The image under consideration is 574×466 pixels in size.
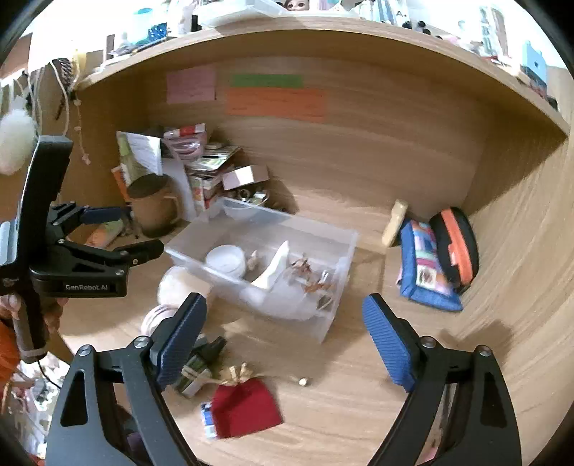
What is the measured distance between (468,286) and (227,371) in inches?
15.21

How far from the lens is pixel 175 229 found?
450 millimetres

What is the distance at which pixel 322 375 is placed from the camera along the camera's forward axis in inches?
9.55

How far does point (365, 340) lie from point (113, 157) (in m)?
0.647

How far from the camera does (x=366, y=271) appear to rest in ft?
1.260

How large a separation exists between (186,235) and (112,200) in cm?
29.7

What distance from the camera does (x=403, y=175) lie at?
0.377m

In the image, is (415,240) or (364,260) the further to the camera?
(364,260)

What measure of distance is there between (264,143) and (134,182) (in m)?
0.293

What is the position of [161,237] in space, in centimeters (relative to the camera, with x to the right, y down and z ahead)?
(-26.4, -0.1, 42.9)

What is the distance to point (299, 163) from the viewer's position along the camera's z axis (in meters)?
0.441

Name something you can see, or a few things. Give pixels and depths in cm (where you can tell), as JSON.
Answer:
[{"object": "red pouch", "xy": [246, 407], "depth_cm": 20.0}, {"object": "white round jar", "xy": [226, 258], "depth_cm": 34.9}, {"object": "cream bottle", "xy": [394, 222], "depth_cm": 39.2}, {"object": "blue pouch", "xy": [426, 272], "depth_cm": 29.8}, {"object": "black-and-orange case", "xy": [456, 244], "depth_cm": 27.3}, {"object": "clear plastic bin", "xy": [344, 251]}]

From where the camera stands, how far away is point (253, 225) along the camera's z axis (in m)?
0.426

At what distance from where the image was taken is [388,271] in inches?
15.14

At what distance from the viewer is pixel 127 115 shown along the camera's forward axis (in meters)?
0.392

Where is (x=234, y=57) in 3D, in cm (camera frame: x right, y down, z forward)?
(-9.9, -36.1, 32.5)

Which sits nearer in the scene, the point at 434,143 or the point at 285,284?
the point at 285,284

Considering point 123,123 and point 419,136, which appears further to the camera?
point 123,123
